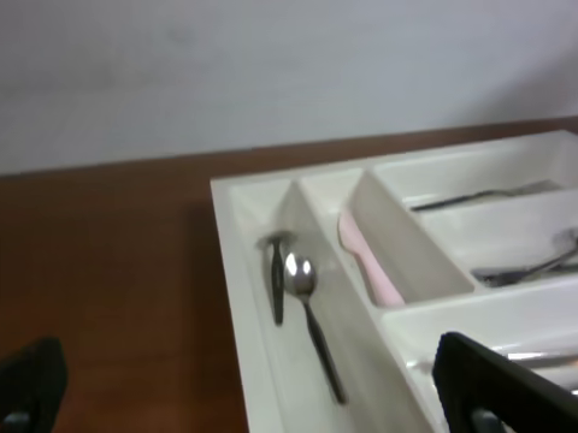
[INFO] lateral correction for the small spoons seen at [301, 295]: right
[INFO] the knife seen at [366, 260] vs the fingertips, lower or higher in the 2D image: higher
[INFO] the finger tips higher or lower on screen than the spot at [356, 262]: lower
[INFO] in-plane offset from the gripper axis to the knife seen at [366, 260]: 4 inches to the right, 5 inches down
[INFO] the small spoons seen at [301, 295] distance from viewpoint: 13 inches
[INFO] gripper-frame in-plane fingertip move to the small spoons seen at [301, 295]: 2 inches to the right, 5 inches down
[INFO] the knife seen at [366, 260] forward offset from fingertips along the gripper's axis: 10 inches
